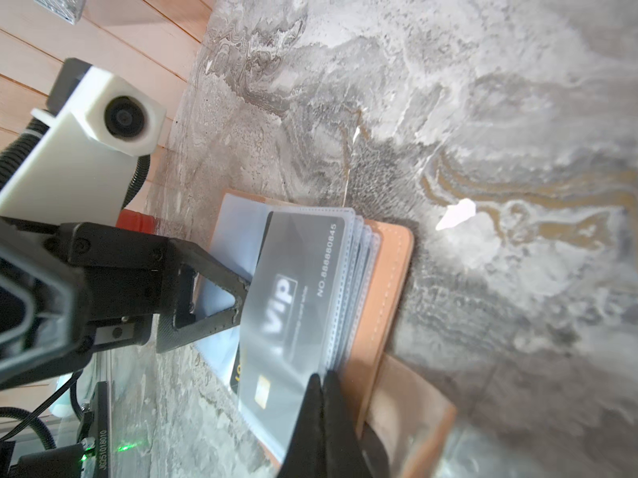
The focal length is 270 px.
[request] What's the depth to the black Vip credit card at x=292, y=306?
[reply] 0.114 m.
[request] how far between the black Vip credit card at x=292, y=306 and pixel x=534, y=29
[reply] 0.121 m.
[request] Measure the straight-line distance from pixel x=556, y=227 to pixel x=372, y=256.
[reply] 0.051 m.
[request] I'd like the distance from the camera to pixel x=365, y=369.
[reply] 0.089 m.
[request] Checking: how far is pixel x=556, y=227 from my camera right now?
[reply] 0.068 m.
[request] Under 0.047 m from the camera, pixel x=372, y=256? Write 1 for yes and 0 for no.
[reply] 0
